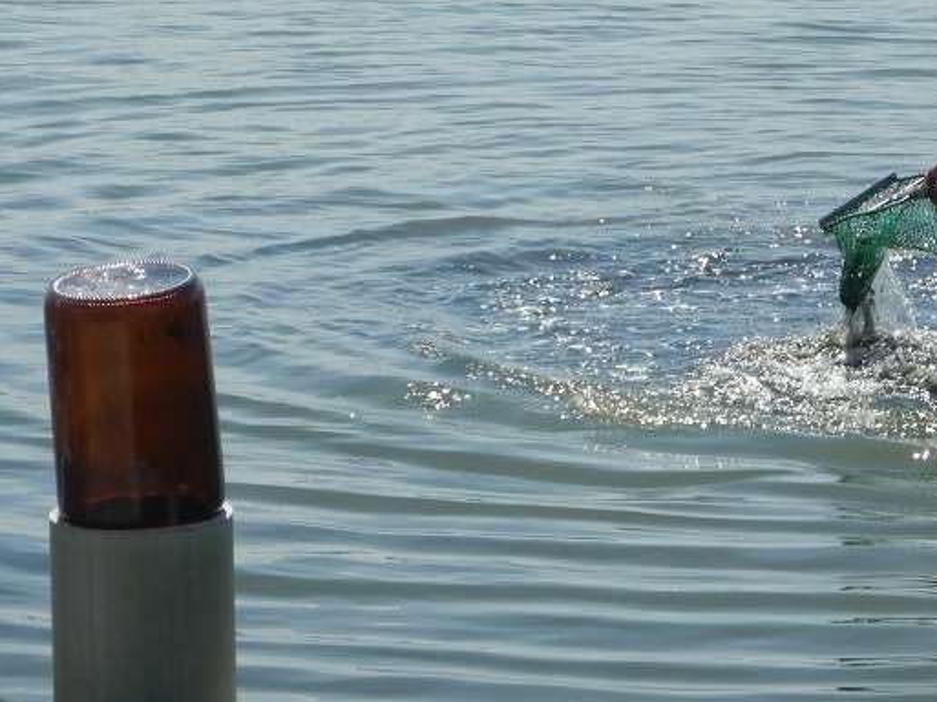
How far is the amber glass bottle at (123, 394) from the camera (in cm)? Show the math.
Edges: (125, 261), (145, 528)
True size ~ 29.2 cm
Size in the image = sqrt((145 - 125)**2 + (528 - 261)**2) = 268 px
Focal length ~ 5450 px
Distance from the camera = focal length * true size / size in the image = 5450 * 29.2 / 268 = 593.8 cm
